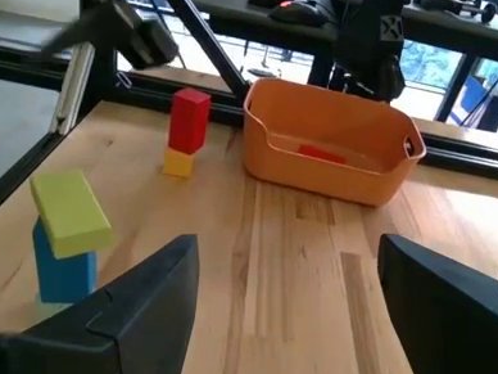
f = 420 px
Input: If you walked around to the far side and faced the camera, would the red block at pixel (190, 100) be on your left or right relative to the lime-green bar?
Output: left
Input: Turn the picture a quarter turn clockwise: would the lime-green bar be above or below the red block at pixel (190, 100)?
Output: above
Input: To focus on the red block at pixel (190, 100) instead of the lime-green bar, should a photographer set the lens farther or nearer?
Output: farther
Input: If the gripper always grabs whichever remaining object is closest to the camera, would it grab the lime-green bar later than the red block at pixel (190, 100)?
Output: no
Input: If the gripper must move toward the blue block at pixel (68, 275), should it shift left or right in the camera image?
Output: left
Input: If objects were handed over in order from the top of the image to the bottom, which of the lime-green bar or the red block at pixel (190, 100) would be handed over first?
Output: the red block
